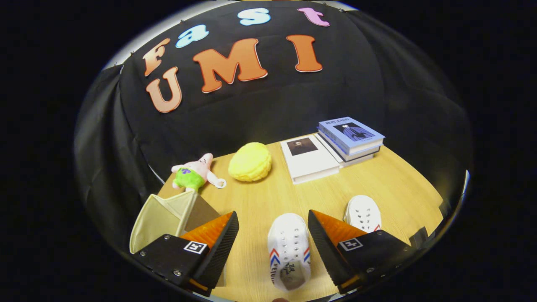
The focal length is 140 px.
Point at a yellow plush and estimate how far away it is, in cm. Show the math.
Pixel: (250, 164)
Edges: (230, 161), (271, 161)
Size in pixels = 271 - 230 = 41 px
True size ~ 13.1 cm
Depth = focal length * true size / size in pixels = 140 * 13.1 / 41 = 44.7 cm
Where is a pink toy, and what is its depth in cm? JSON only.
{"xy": [194, 173], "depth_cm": 44.8}
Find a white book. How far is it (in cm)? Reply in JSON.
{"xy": [312, 164], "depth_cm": 41.3}
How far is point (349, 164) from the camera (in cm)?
40.6
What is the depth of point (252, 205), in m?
0.358
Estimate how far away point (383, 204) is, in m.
0.241
